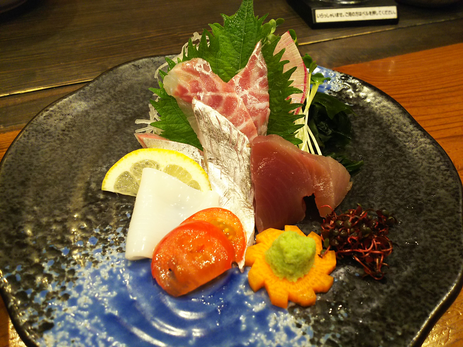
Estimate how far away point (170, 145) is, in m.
0.174
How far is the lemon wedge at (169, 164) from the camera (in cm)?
17.2
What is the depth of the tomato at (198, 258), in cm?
14.2
